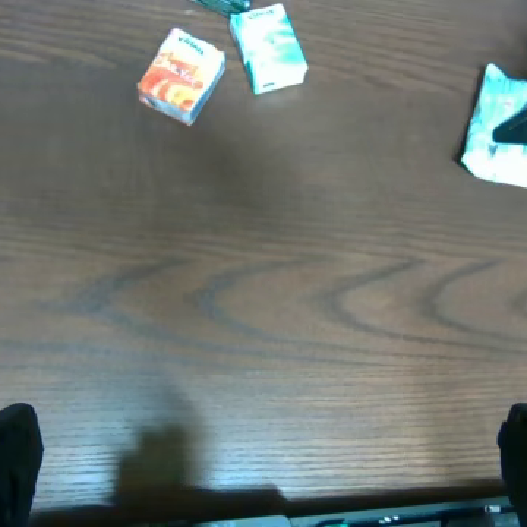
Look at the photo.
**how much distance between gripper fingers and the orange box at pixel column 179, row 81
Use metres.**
approx. 0.38m

